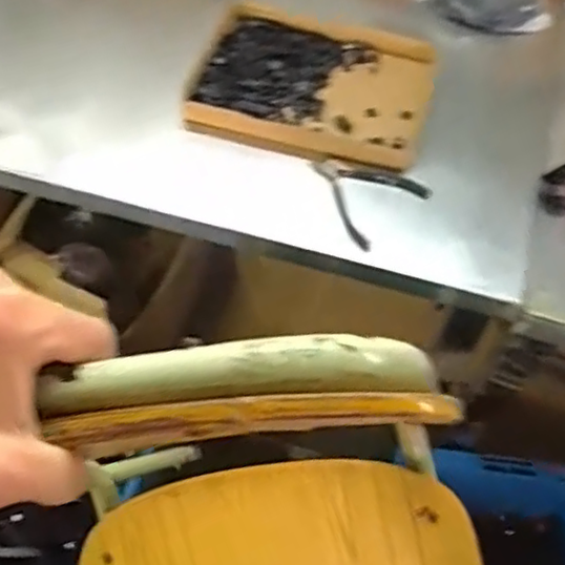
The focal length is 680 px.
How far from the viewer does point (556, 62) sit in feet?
3.556

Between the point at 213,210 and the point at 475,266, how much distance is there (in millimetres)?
342

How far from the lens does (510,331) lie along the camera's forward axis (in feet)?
2.751

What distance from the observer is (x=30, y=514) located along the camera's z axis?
1.181 meters

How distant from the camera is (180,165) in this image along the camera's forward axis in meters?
0.920

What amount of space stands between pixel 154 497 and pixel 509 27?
84.0cm

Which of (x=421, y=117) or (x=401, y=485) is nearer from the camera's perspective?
(x=401, y=485)

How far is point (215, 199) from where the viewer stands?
2.975 ft

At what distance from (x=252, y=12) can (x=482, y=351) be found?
593 millimetres

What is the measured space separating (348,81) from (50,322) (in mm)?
774

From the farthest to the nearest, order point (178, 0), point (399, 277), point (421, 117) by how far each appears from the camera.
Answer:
point (178, 0) > point (421, 117) > point (399, 277)

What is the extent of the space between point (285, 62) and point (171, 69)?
160 millimetres

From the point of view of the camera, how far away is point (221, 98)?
0.923m

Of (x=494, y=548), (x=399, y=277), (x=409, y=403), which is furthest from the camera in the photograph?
(x=494, y=548)

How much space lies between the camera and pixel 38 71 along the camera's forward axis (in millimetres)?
1040

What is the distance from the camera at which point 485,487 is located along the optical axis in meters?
1.185

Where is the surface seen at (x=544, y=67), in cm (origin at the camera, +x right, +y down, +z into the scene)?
(42.1, -34.5, 108.9)

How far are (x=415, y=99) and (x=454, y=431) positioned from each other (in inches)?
22.90

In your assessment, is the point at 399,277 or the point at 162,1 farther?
the point at 162,1

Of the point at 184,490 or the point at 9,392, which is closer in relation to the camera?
the point at 9,392

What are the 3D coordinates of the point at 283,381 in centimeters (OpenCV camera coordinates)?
(0.0, 3.8, 26.4)

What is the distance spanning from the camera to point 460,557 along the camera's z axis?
59.3 cm

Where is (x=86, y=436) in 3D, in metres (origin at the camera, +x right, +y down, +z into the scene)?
(-0.075, 0.059, 0.263)
